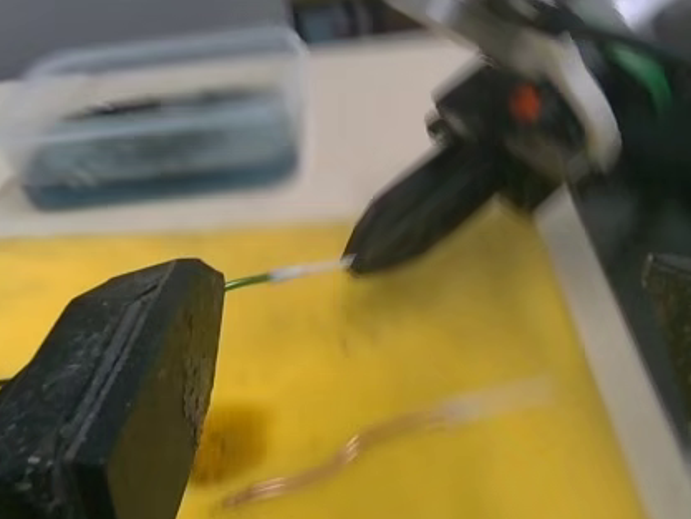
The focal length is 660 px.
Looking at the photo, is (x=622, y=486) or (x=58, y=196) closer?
(x=622, y=486)

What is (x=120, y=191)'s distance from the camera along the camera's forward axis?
44.4 cm

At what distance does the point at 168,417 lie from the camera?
73mm

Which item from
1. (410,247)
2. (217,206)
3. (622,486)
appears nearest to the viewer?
(622,486)

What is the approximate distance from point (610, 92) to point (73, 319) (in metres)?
0.244

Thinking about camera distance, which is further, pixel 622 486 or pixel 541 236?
pixel 541 236

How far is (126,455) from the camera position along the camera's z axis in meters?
0.062

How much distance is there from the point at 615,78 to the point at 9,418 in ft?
0.826

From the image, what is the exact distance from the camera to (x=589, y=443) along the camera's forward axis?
246mm

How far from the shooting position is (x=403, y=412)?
266 millimetres

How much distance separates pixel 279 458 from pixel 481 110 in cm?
16.0

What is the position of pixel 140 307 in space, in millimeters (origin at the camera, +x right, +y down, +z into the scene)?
(-23, 5, 74)

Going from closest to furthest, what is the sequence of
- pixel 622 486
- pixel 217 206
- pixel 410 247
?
pixel 622 486 < pixel 410 247 < pixel 217 206

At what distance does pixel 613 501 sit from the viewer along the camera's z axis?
0.226 meters

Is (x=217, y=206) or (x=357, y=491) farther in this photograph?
(x=217, y=206)

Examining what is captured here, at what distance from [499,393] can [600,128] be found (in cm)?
11.3

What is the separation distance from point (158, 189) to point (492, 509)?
304 mm

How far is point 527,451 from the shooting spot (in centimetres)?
24.6

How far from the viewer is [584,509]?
22.5 cm

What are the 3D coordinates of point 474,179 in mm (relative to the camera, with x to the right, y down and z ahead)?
(58, -36, 289)

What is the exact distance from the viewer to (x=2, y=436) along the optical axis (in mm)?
61

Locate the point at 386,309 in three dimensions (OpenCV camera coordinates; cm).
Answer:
(2.0, 2.4, 31.4)

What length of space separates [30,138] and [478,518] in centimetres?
36.1
